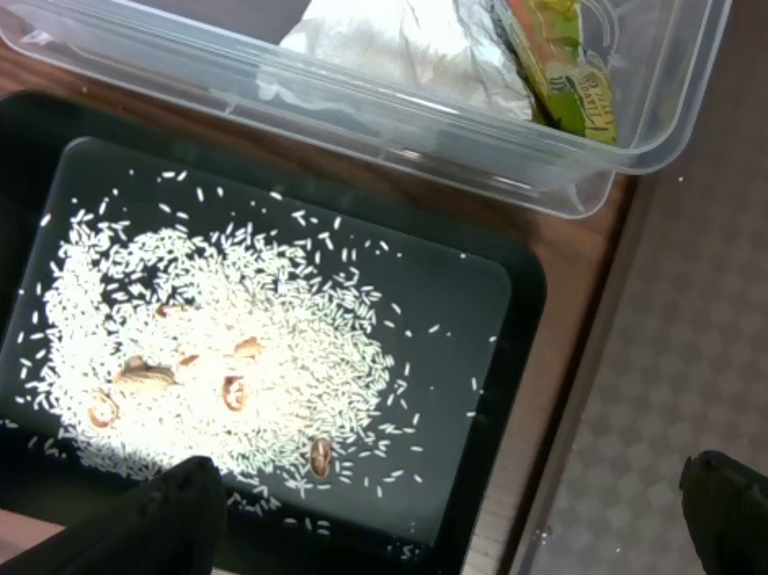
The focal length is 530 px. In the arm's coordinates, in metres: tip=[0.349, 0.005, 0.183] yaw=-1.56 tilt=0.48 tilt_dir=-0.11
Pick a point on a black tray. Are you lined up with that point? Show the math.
Black tray: pixel (0, 474)
Going straight down, the gripper lands at: (425, 365)
Error right in the picture ≈ -0.220 m
Error up in the picture ≈ -0.057 m
Picture right, in the arm's axes = (cos(yaw), sin(yaw)) = (cos(-1.56), sin(-1.56)) = (0.011, -1.000)
Picture up, in the arm's axes = (-sin(yaw), cos(yaw)) = (1.000, 0.011)
Move = error right × picture right + error up × picture up = -0.220 × (0.011, -1.000) + (-0.057) × (1.000, 0.011) = (-0.059, 0.219) m
Target = tip + move = (0.349, 0.005) + (-0.059, 0.219) = (0.290, 0.224) m
Length of the move = √((-0.059)² + 0.219²) = 0.227 m
Lined up (within 0.02 m)? 0.227 ≥ 0.02, so no
